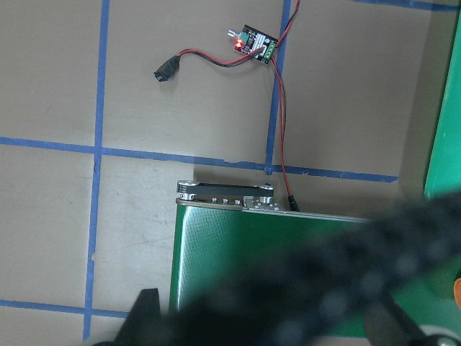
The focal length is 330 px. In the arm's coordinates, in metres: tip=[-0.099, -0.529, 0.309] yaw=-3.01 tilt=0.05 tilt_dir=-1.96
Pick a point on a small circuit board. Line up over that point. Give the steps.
Small circuit board: at (252, 39)
Going straight down, the gripper lands at: (240, 207)
Offset right in the picture: about 0.021 m
Offset up in the picture: about 0.214 m
Picture right, in the arm's axes = (cos(yaw), sin(yaw)) = (cos(-3.01), sin(-3.01)) = (-0.991, -0.131)
Picture up, in the arm's axes = (-sin(yaw), cos(yaw)) = (0.131, -0.991)
Move = offset right * picture right + offset up * picture up = 0.021 * (-0.991, -0.131) + 0.214 * (0.131, -0.991) = (0.007, -0.215) m
Goal = tip + move = (-0.099, -0.529) + (0.007, -0.215) = (-0.092, -0.744) m
Distance to move = sqrt(0.007^2 + (-0.215)^2) = 0.215 m
Already lined up (within 0.02 m)? 0.215 >= 0.02, so no
